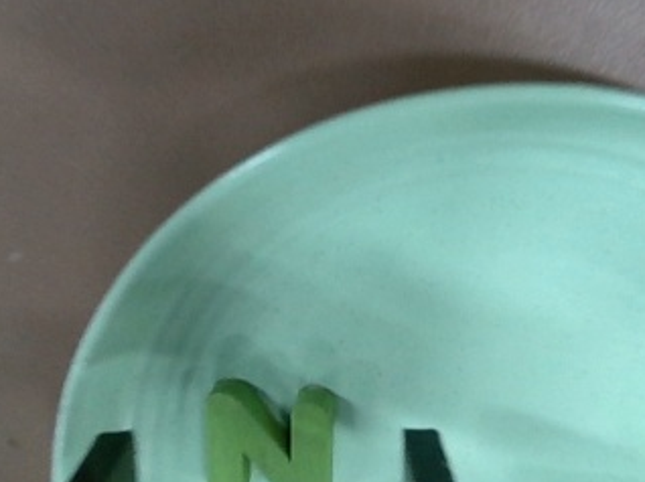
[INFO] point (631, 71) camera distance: 156 mm
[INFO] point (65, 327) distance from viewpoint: 196 mm
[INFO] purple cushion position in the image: not in frame
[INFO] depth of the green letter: 185 mm
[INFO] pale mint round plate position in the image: (639, 302)
